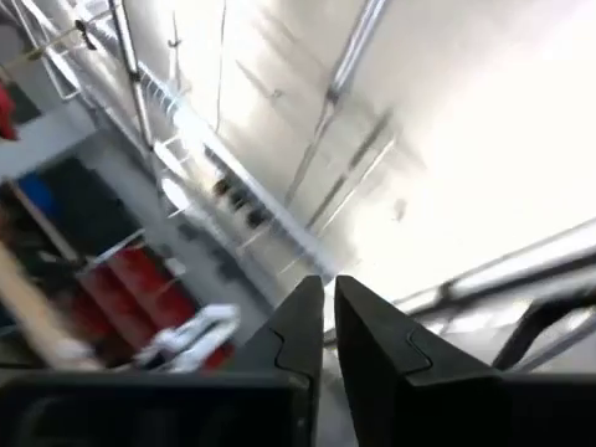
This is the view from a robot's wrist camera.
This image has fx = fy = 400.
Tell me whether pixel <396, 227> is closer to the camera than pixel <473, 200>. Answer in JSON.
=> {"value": false}
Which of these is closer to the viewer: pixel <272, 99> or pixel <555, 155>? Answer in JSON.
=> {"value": "pixel <555, 155>"}
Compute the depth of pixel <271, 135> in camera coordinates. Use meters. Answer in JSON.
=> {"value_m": 3.69}
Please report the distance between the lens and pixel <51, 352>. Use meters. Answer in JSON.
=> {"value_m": 2.09}
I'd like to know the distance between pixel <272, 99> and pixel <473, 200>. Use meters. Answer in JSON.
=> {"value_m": 1.78}
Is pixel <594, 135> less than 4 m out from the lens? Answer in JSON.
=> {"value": true}
